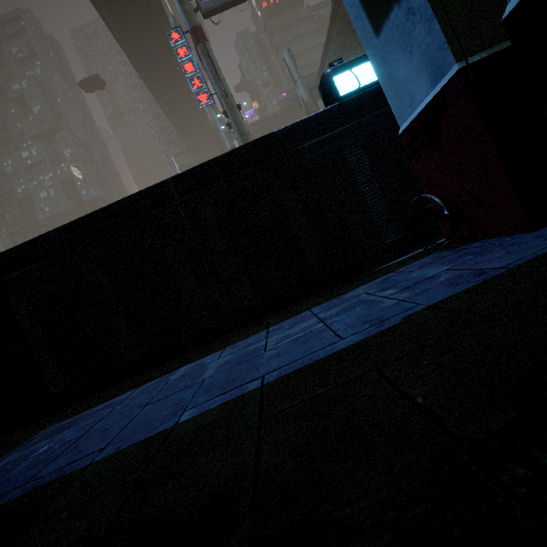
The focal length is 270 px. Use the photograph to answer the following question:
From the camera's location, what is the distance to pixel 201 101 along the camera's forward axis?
1708cm

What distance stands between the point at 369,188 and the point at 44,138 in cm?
8018

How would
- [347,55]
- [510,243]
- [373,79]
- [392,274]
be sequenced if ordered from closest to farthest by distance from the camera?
1. [510,243]
2. [392,274]
3. [373,79]
4. [347,55]

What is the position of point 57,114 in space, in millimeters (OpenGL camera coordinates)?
(-46382, 34258, -58781)

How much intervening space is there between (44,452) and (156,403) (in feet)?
2.61

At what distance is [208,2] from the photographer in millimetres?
17969

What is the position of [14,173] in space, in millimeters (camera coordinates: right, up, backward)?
(-52878, 20365, -55938)

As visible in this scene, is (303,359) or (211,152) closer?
(303,359)

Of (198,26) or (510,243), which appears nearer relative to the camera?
(510,243)

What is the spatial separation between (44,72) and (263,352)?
8777cm

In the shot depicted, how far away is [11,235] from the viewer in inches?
2219

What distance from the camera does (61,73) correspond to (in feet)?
199

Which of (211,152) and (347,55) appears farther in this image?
(211,152)

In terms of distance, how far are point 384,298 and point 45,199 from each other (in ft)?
241

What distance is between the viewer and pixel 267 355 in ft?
5.29

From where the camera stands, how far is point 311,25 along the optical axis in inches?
2162

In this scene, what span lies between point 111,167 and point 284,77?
4453cm

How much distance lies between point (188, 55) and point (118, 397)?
21150 mm

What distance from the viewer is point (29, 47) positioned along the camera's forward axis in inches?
2312

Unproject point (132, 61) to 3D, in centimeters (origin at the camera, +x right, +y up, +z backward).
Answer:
(-1641, 2479, -3192)

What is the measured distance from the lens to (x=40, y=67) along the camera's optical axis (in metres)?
59.1

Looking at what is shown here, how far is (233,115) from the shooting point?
54.2 ft

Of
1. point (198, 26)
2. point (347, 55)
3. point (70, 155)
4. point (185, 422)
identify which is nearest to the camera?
point (185, 422)
